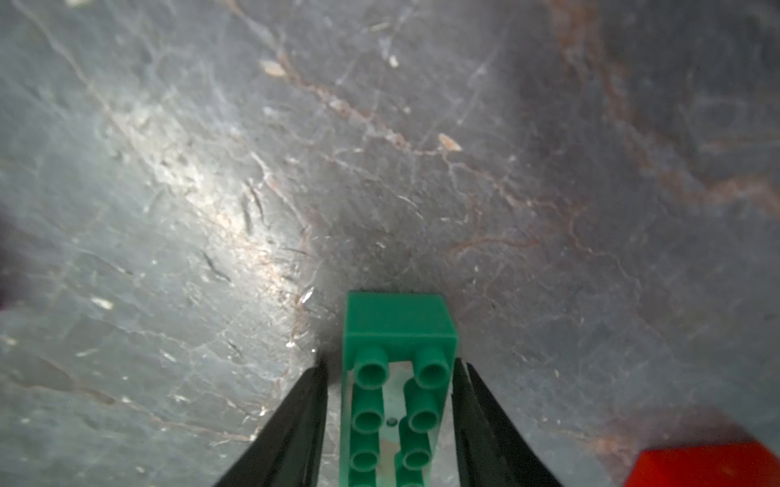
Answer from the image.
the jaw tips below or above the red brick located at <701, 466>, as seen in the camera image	Above.
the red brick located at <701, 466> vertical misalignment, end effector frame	5.7 cm down.
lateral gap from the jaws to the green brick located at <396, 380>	0.3 cm right.
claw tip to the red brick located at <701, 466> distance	15.7 cm.
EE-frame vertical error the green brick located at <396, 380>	1.7 cm up.
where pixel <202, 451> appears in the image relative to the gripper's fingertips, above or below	Below.
